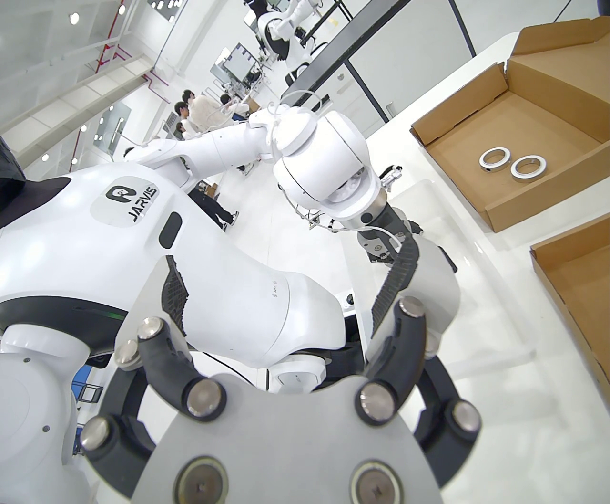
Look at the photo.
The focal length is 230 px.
Input: If you measured from the camera, would point (467, 131) or point (150, 37) be closer? Tell me briefly.
Output: Closer: point (467, 131)
Input: Depth reading at point (92, 186), in inches? Tell me briefly.
Output: Its depth is about 11.7 inches.
Input: Estimate the distance from the camera to point (426, 151). Answer in inches. Tell me briefly.
Output: I'd estimate 21.1 inches.
Input: What's nearer the camera in this picture, point (50, 117) or point (482, 309)? Tell me briefly.
Output: Point (482, 309) is closer to the camera.
Input: what is distance of point (58, 444) to the camera
Answer in inches. Tell me briefly.
Output: It's roughly 8.7 inches from the lens.
Input: Judging from the image, how far is point (50, 117) from point (482, 309), in inches? Tell me briefly.
Output: Roughly 242.8 inches in a straight line.
